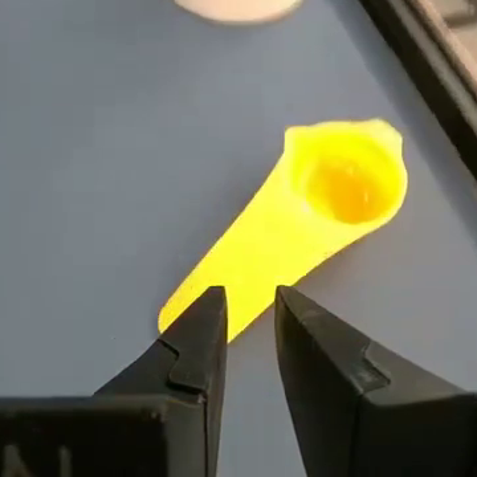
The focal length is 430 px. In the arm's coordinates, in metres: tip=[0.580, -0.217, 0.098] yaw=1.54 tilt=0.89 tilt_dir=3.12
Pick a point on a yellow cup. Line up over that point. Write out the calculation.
Yellow cup: at (331, 192)
Going straight down, the gripper lands at: (245, 377)
Error right in the picture ≈ 0.038 m
Error up in the picture ≈ 0.071 m
Picture right, in the arm's axes = (cos(yaw), sin(yaw)) = (cos(1.54), sin(1.54)) = (0.031, 1.000)
Picture up, in the arm's axes = (-sin(yaw), cos(yaw)) = (-1.000, 0.031)
Move = error right × picture right + error up × picture up = 0.038 × (0.031, 1.000) + 0.071 × (-1.000, 0.031) = (-0.070, 0.040) m
Target = tip + move = (0.580, -0.217) + (-0.070, 0.040) = (0.510, -0.177) m
Distance to move = √((-0.070)² + 0.040²) = 0.081 m
Lined up to begin with (within 0.02 m)? 0.081 ≥ 0.02, so no
